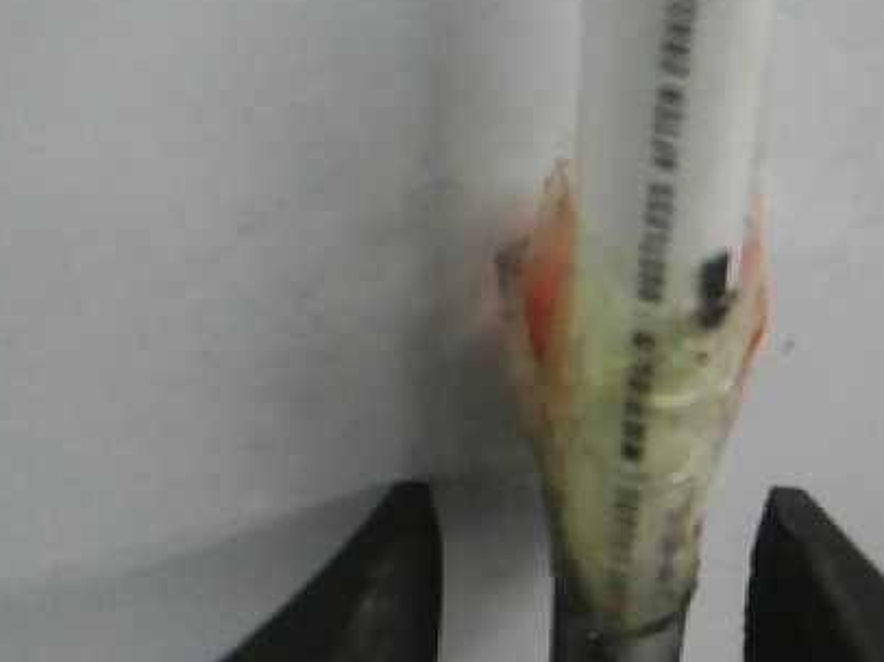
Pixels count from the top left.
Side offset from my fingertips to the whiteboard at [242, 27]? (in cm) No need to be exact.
3 cm to the left
